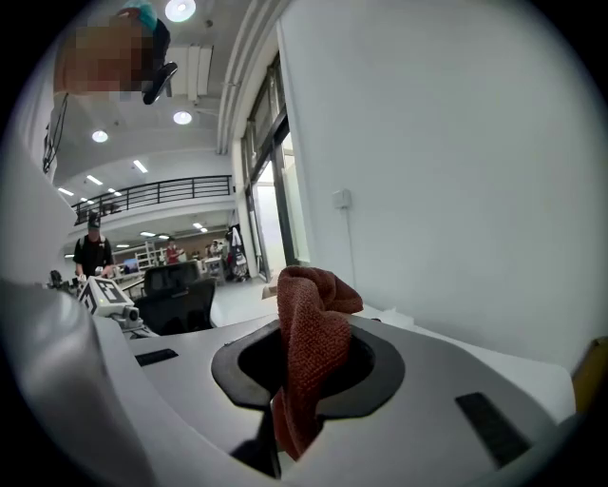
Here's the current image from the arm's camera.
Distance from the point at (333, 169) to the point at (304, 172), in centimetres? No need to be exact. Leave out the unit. 29
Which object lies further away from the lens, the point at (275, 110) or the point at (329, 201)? point at (275, 110)
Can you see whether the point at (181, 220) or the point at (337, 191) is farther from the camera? point at (181, 220)
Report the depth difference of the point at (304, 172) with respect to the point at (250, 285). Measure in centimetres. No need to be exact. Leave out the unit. -239
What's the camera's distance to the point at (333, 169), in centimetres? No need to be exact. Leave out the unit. 71
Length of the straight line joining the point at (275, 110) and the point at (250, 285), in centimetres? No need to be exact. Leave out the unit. 366
